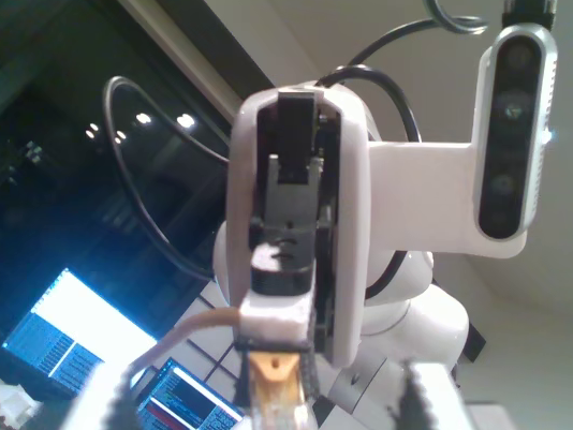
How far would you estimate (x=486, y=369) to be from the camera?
2.999m

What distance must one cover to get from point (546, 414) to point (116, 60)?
240.1 cm

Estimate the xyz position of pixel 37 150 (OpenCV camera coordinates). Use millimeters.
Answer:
(-1158, -299, 3059)

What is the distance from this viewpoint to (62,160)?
10.144 ft

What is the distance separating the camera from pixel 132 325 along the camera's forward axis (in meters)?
2.050

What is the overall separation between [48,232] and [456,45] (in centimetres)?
199.5

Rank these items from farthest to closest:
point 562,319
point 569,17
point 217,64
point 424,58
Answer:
point 562,319, point 217,64, point 424,58, point 569,17

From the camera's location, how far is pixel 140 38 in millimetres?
2855

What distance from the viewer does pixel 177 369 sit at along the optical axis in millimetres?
2167

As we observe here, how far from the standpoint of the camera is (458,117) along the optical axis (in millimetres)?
2418

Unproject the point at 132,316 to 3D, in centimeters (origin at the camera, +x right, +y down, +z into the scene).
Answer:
(-49.5, 32.8, 211.0)

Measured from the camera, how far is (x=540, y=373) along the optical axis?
283.4 centimetres

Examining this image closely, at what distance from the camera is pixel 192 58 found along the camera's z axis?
2.679 meters

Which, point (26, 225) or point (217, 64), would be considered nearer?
point (217, 64)

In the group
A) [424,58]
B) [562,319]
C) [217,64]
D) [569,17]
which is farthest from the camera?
[562,319]

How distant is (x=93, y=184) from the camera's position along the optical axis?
3139 mm

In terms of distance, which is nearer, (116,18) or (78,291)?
(78,291)

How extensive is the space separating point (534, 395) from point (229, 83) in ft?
6.004

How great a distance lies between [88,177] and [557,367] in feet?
7.479

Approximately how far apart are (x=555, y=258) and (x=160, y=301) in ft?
5.477

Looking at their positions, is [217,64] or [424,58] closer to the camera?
[424,58]

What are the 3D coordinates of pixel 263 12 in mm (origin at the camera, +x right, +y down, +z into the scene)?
(-89, -783, 2538)

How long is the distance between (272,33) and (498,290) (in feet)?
5.512
